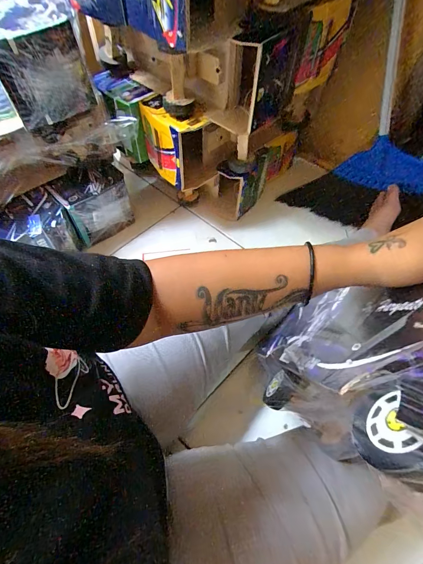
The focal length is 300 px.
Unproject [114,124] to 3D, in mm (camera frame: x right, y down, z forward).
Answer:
(-195, -315, 579)

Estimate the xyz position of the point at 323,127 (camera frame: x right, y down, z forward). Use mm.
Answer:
(285, -400, 795)

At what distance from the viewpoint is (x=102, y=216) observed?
2.221 feet

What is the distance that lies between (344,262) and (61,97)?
20.96 inches

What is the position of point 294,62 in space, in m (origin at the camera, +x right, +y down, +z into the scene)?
(0.133, -0.364, 0.506)

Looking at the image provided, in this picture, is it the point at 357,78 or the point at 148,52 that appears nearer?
the point at 148,52

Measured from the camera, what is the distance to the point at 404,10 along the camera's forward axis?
0.59 meters

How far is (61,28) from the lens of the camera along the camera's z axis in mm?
452

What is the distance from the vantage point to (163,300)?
0.915 ft

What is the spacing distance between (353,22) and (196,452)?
0.80 meters

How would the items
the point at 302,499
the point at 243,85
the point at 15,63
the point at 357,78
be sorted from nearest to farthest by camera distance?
the point at 302,499 → the point at 15,63 → the point at 243,85 → the point at 357,78

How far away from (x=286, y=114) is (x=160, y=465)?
762mm

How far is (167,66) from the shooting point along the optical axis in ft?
1.93

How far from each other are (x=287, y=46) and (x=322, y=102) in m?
0.32

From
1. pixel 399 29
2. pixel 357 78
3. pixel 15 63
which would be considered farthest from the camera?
pixel 357 78

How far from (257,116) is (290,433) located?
0.52 meters

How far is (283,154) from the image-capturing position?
838 mm

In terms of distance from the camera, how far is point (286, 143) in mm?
807

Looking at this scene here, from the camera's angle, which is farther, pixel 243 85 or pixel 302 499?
pixel 243 85

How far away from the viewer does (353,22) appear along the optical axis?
1.909 feet

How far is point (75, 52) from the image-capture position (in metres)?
0.49

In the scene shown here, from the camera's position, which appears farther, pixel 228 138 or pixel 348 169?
pixel 348 169

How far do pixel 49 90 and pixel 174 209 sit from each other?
15.40 inches
